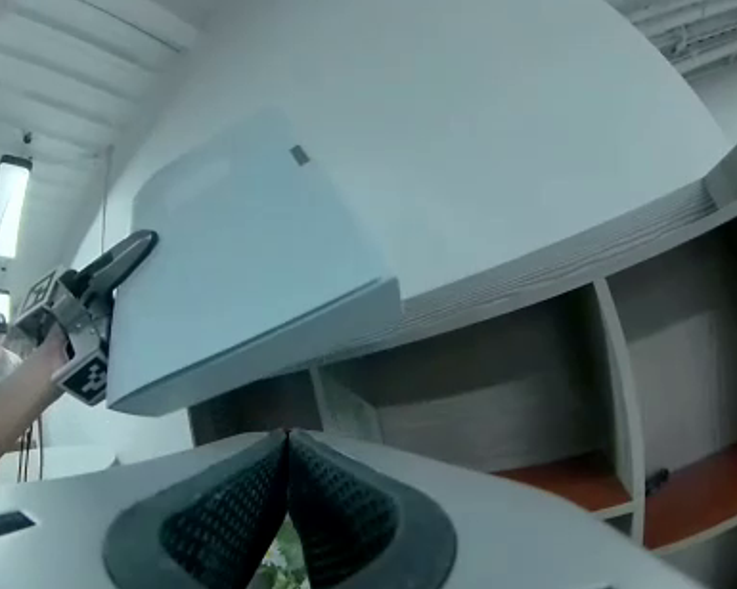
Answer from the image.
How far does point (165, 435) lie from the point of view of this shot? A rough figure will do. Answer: 705 millimetres
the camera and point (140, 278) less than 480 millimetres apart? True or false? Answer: true
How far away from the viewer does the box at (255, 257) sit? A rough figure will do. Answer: 205 millimetres
